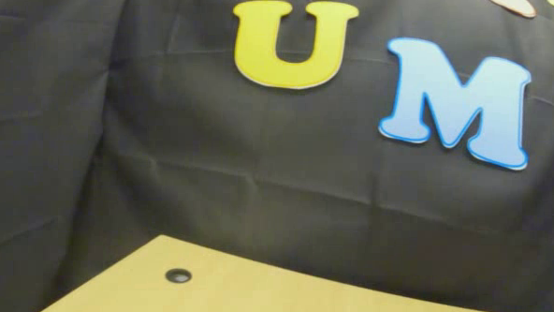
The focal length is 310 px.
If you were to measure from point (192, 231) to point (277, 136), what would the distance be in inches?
17.71

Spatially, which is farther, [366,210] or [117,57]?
[117,57]

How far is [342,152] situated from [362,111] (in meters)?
0.15

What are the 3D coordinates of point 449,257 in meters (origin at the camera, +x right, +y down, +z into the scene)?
(0.494, 0.285, 0.686)

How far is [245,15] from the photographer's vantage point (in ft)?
2.96

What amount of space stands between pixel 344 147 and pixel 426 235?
13.91 inches

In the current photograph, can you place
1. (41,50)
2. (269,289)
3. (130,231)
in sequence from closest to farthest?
1. (269,289)
2. (41,50)
3. (130,231)

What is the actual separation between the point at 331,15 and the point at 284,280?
2.881 feet

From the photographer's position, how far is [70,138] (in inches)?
34.22

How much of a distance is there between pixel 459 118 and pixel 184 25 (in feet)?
3.06

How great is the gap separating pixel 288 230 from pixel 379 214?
27.0 cm

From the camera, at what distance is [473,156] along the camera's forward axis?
2.238ft

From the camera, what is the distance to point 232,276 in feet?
2.03

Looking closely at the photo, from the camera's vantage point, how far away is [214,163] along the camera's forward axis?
908mm

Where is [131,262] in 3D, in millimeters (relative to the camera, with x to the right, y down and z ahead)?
(-346, 272, 595)

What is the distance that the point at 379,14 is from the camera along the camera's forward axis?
0.78m

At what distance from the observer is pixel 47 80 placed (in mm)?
740

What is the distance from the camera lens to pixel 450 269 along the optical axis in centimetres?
68.2

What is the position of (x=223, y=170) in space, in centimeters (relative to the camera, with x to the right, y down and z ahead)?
(-16.4, 4.6, 90.0)

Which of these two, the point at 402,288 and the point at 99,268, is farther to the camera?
the point at 99,268

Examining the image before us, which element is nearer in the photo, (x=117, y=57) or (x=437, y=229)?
(x=437, y=229)

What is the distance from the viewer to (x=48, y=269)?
2.408 feet

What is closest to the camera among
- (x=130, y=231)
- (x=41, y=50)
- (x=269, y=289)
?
(x=269, y=289)
